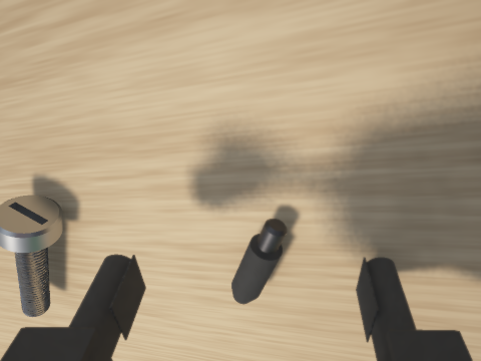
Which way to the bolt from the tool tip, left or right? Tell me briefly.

Should be left.

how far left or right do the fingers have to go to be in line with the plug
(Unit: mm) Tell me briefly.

Looks like 3 mm right.

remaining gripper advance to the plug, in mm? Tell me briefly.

Still 8 mm.

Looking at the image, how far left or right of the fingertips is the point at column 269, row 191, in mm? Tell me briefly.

About 7 mm right.

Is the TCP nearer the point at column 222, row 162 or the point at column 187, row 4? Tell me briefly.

The answer is the point at column 222, row 162.

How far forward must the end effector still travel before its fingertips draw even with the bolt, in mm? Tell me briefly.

About 35 mm, forward only.

